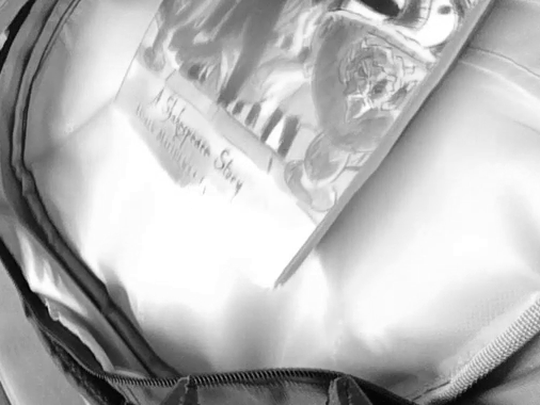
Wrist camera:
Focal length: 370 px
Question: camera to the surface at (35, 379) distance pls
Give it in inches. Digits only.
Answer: 16.4

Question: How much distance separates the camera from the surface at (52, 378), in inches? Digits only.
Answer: 14.9

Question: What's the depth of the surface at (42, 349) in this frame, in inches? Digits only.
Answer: 15.1

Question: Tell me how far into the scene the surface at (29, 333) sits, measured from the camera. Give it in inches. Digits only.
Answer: 16.0

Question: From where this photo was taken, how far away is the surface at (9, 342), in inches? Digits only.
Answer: 18.6

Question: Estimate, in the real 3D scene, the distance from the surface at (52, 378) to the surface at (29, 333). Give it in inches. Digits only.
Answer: 2.9

